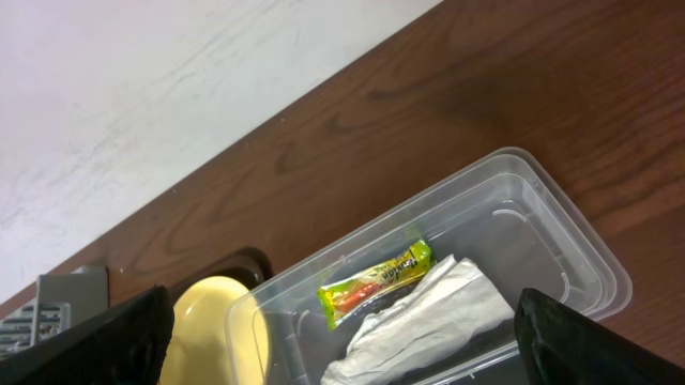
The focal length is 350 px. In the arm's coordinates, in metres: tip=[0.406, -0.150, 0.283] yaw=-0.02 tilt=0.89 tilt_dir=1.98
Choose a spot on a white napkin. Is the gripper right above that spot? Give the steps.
White napkin: at (455, 306)
Going straight down, the gripper lands at: (473, 319)
Gap right in the image ≈ -0.014 m
Gap up in the image ≈ 0.011 m
Image right, in the arm's axes = (cos(yaw), sin(yaw)) = (cos(-0.02), sin(-0.02)) = (1.000, -0.020)
Image up, in the arm's axes = (-sin(yaw), cos(yaw)) = (0.020, 1.000)
Move = gap right × image right + gap up × image up = -0.014 × (1.000, -0.020) + 0.011 × (0.020, 1.000) = (-0.014, 0.011) m
Target = tip + move = (0.406, -0.150) + (-0.014, 0.011) = (0.392, -0.139) m
Length of the move = √((-0.014)² + 0.011²) = 0.018 m
Lined up (within 0.02 m)? 0.018 < 0.02, so yes
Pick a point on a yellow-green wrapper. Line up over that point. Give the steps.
Yellow-green wrapper: at (396, 273)
Going straight down, the gripper lands at: (473, 319)
Gap right in the image ≈ -0.069 m
Gap up in the image ≈ 0.044 m
Image right, in the arm's axes = (cos(yaw), sin(yaw)) = (cos(-0.02), sin(-0.02)) = (1.000, -0.020)
Image up, in the arm's axes = (-sin(yaw), cos(yaw)) = (0.020, 1.000)
Move = gap right × image right + gap up × image up = -0.069 × (1.000, -0.020) + 0.044 × (0.020, 1.000) = (-0.068, 0.045) m
Target = tip + move = (0.406, -0.150) + (-0.068, 0.045) = (0.338, -0.105) m
Length of the move = √((-0.068)² + 0.045²) = 0.082 m
Lined up before the move (within 0.02 m)? 0.082 ≥ 0.02, so no
